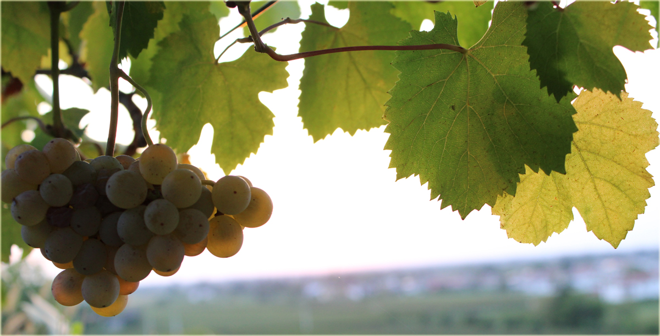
I'd like to know the width of the ripe yellow grape @ x=157, y=163. approx. 1.5 centimeters
Any idea how wide the green grape @ x=224, y=237 is? approx. 1.6 centimeters
Where along the depth axis is the ripe yellow grape @ x=157, y=163, counting from the camera? approx. 17.1 centimeters
